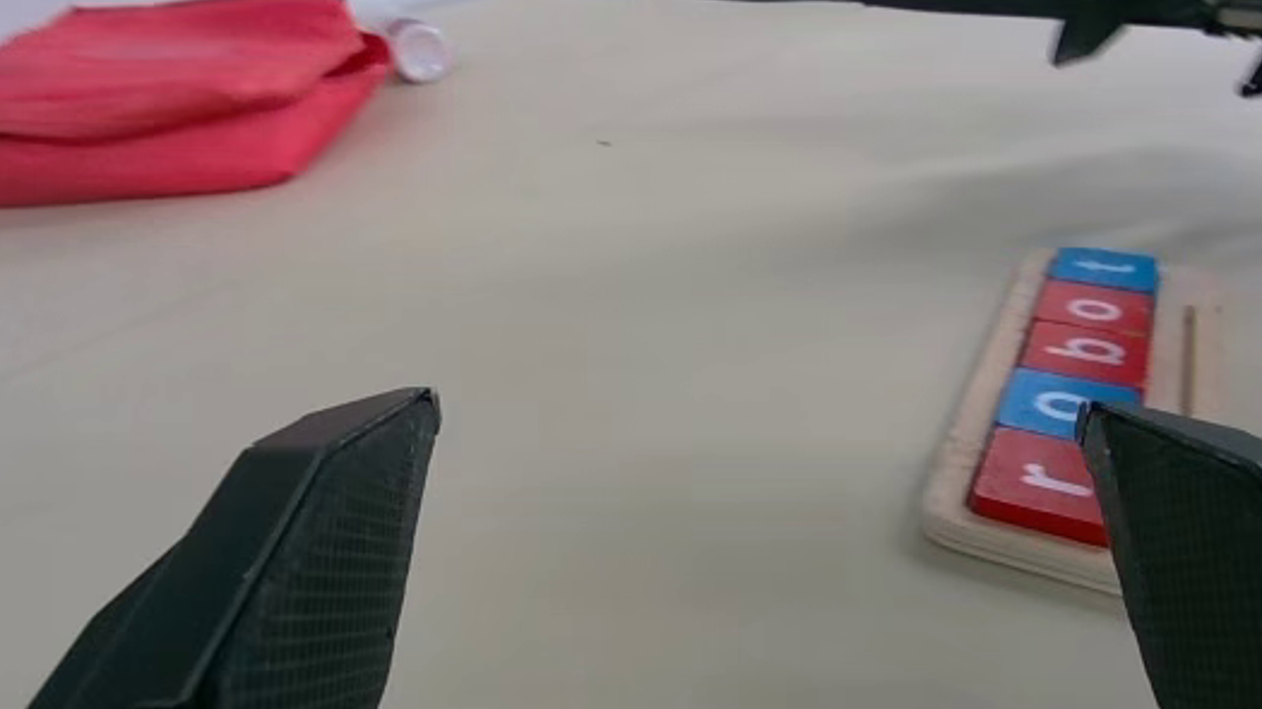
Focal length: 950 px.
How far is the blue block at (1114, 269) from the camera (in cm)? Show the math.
Physical size ≈ 3.2 cm
Opposite edges: (1053, 260), (1157, 276)
Apparent size = √((1157 - 1053)² + (276 - 260)²) = 105 px
Distance = focal length · physical size / apparent size = 950 · 3.2 / 105 = 29.0 cm
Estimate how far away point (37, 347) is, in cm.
30.5
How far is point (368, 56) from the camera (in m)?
0.49
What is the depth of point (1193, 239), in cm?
34.0
